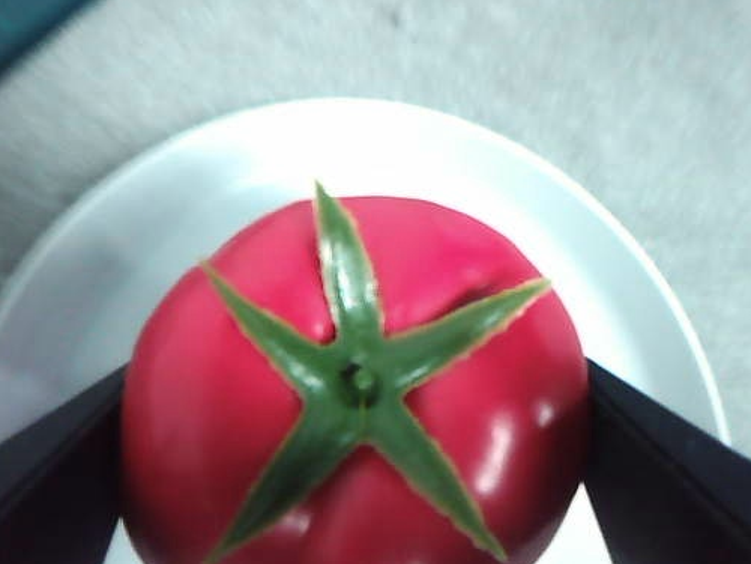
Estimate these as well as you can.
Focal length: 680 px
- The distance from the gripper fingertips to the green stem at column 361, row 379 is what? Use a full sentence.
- The gap between the jaw tips and the green stem at column 361, row 379 is about 2.4 centimetres.
